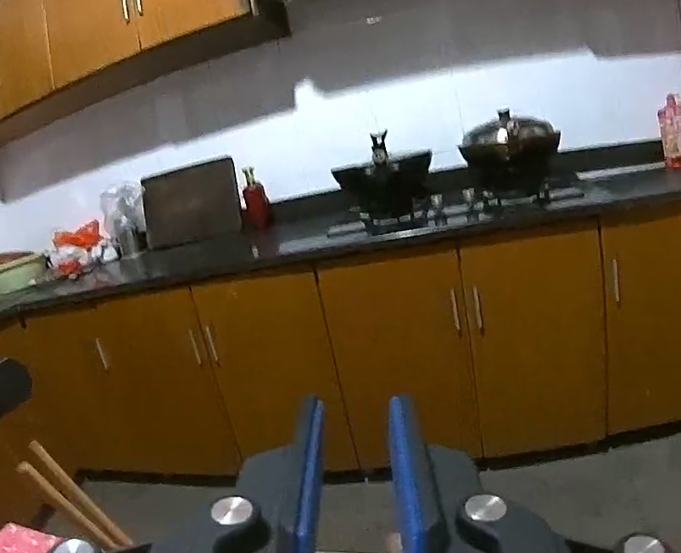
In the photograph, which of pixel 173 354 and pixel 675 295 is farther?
pixel 173 354

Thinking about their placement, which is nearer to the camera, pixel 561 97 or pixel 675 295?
pixel 675 295

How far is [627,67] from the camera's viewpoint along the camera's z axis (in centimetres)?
157.0

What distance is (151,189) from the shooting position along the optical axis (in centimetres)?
197.8

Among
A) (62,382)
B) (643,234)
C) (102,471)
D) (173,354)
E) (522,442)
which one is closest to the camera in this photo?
(643,234)

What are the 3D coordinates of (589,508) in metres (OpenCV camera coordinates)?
(0.657, 0.614, 1.168)

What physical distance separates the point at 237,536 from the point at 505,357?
136.4 cm

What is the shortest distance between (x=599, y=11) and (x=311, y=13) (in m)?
1.061

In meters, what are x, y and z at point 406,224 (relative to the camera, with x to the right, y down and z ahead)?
(0.177, -0.140, 1.387)

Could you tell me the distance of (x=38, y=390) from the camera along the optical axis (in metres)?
1.670

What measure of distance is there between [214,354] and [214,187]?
72.5 cm

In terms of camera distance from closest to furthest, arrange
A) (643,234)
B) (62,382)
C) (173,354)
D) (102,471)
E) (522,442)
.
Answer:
1. (643,234)
2. (522,442)
3. (173,354)
4. (62,382)
5. (102,471)

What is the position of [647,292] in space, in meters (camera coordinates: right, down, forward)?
(0.820, 0.040, 1.222)

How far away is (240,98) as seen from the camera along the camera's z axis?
188.7 cm

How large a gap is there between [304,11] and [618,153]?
1257 millimetres

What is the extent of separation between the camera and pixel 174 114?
6.412 feet

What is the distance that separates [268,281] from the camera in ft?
4.634

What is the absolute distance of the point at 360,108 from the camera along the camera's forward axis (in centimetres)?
180.7

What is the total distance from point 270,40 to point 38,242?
57.77 inches

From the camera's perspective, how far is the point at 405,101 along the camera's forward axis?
1.770 metres

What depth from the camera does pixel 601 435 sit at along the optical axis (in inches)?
53.25

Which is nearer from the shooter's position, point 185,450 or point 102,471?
point 185,450

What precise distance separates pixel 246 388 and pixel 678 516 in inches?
49.93
